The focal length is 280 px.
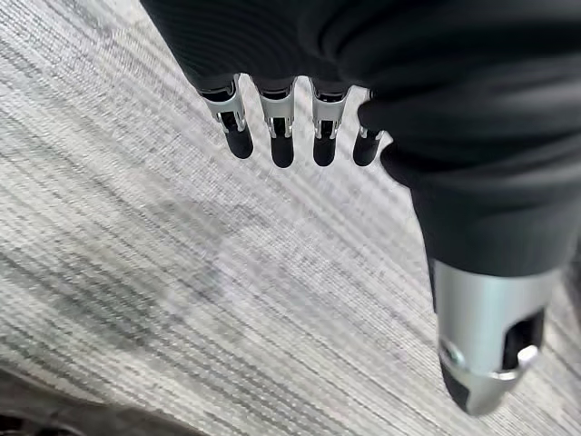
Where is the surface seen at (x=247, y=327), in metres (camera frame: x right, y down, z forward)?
(-0.051, 0.096, 0.293)

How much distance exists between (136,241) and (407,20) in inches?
10.75

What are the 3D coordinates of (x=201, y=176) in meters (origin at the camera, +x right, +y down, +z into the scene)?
(-0.101, -0.062, 0.304)

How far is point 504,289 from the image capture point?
6.2 cm

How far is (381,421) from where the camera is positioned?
345mm

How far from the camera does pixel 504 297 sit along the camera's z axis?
6.3cm

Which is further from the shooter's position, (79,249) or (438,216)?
(79,249)

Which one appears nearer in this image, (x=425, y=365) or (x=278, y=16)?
(x=278, y=16)

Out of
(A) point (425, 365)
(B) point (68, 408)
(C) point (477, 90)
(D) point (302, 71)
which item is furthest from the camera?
(A) point (425, 365)

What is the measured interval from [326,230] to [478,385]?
0.957ft

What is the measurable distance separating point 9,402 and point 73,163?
186 millimetres

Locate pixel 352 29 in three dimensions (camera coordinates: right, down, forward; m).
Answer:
(0.010, -0.038, 0.052)

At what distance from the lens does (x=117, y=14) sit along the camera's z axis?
291 millimetres

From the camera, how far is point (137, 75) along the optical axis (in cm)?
29.0

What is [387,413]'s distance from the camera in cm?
35.0

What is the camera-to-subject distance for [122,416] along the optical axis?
0.223 m

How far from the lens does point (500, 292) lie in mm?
62

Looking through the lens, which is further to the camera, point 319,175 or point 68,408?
point 319,175

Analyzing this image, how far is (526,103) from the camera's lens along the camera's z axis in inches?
1.72

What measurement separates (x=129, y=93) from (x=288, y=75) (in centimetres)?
27.7

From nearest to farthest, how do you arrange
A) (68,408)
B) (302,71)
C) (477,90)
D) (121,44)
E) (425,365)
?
(477,90) < (302,71) < (68,408) < (121,44) < (425,365)

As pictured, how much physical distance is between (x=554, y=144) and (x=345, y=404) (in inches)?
13.98
